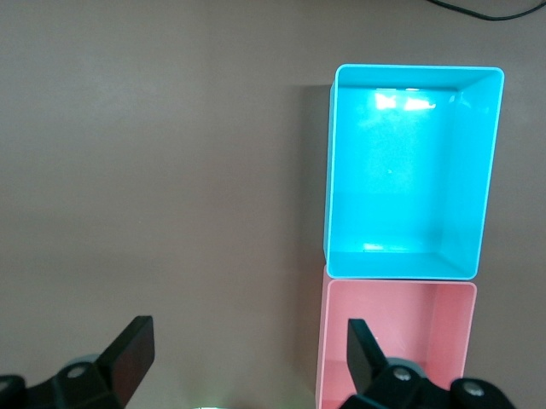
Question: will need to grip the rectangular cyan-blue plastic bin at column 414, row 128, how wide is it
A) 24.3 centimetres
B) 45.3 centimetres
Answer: A

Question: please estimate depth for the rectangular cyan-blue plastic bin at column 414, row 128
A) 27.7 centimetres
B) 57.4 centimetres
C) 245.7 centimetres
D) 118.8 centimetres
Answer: B

